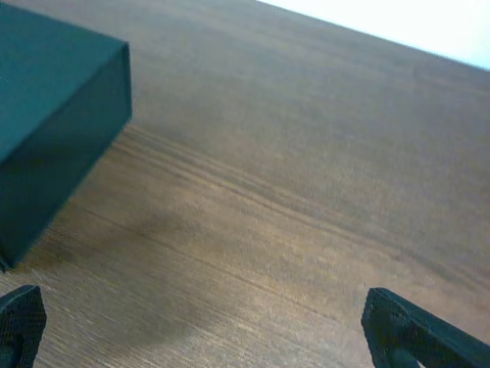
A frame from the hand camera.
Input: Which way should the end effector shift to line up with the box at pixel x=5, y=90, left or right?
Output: left
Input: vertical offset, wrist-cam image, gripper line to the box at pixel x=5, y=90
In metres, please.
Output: up 0.04
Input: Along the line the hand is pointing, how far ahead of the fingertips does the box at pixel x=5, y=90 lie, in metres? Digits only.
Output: 0.15
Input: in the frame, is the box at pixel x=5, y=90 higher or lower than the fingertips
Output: higher
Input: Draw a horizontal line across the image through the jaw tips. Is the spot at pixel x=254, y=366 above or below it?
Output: below
